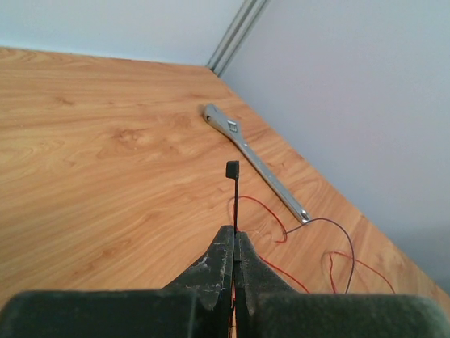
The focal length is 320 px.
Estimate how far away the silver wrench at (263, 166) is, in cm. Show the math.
Real size ≈ 23.4 cm
Endpoints: (206, 105), (310, 216)
Size in pixels = sqrt((310 - 206)^2 + (216 - 105)^2) = 152 px
Distance = focal length * real size / size in pixels = 320 * 23.4 / 152 = 49.3 cm
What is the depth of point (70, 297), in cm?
3.5
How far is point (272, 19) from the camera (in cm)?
65.7
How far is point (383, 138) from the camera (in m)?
0.623
